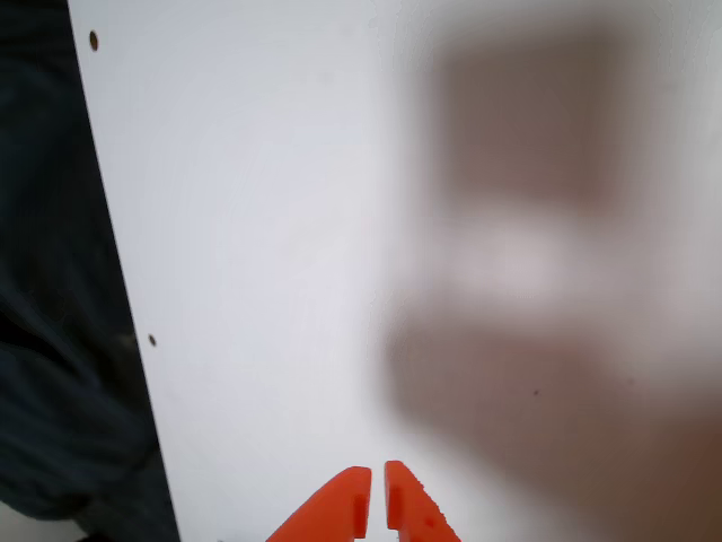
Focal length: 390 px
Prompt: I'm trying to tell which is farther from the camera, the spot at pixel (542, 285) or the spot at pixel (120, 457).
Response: the spot at pixel (120, 457)

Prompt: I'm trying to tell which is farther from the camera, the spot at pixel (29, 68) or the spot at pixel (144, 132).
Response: the spot at pixel (29, 68)

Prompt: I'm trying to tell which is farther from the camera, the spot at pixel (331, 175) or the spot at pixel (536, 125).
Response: the spot at pixel (331, 175)

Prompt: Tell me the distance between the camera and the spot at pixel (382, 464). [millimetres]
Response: about 166 mm

